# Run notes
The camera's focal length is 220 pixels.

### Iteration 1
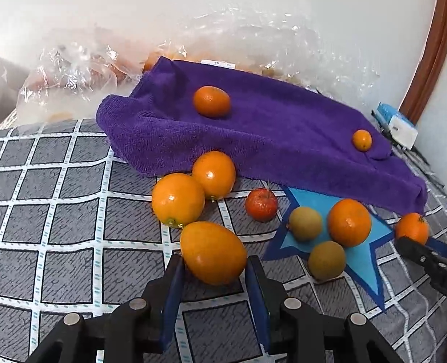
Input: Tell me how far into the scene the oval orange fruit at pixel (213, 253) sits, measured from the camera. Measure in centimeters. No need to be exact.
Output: Estimated at 10 centimetres.

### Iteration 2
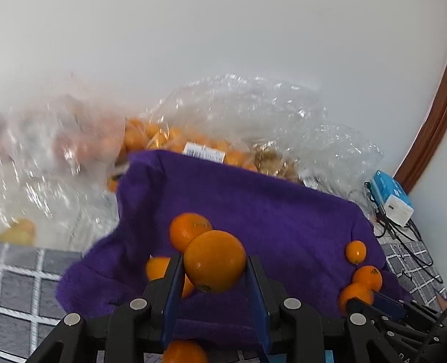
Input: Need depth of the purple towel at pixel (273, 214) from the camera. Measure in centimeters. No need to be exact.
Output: Its depth is about 29 centimetres.
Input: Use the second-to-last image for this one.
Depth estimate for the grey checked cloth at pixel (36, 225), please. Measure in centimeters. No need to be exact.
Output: It's roughly 11 centimetres from the lens.
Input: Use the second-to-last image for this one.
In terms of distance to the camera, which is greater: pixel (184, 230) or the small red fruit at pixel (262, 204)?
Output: It would be the small red fruit at pixel (262, 204).

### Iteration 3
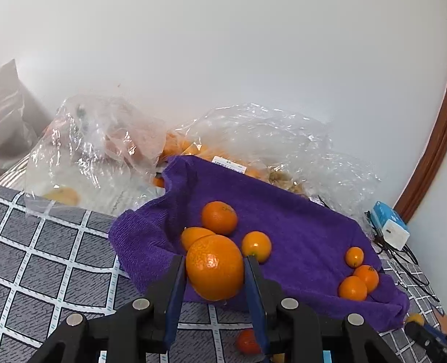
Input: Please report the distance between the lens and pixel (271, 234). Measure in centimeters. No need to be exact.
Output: 29 centimetres from the camera.

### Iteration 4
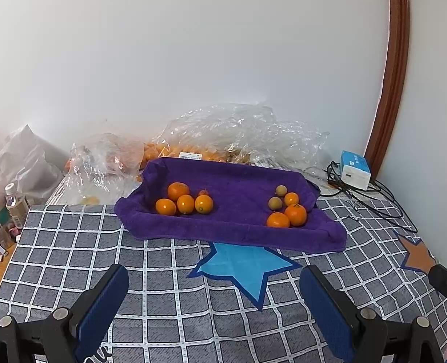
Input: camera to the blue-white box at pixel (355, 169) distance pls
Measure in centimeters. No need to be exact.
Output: Close to 54 centimetres.
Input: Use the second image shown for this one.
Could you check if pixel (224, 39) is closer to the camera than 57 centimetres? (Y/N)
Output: Y
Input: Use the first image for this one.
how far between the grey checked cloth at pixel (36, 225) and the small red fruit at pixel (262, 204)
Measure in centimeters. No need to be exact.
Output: 16 centimetres or so.
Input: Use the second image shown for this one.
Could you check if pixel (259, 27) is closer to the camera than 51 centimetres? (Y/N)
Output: Y
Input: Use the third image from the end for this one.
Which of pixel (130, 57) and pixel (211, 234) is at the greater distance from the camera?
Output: Pixel (130, 57) sits farther back.
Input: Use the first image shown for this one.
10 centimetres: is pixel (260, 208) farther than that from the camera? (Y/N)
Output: Y
